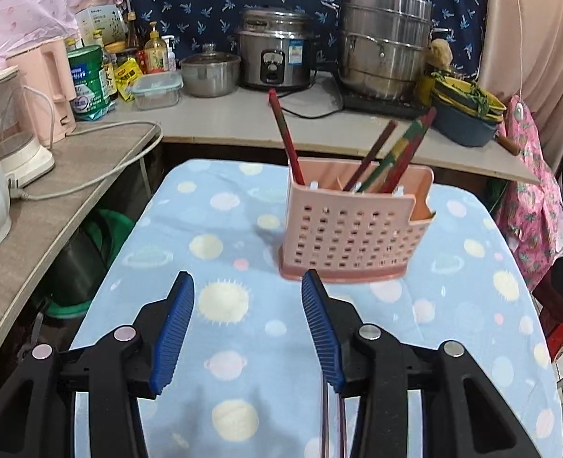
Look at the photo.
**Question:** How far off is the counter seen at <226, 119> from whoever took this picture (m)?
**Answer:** 0.668

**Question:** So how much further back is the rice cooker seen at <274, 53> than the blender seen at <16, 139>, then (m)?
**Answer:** 0.325

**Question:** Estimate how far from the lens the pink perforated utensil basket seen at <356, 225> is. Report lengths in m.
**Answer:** 0.318

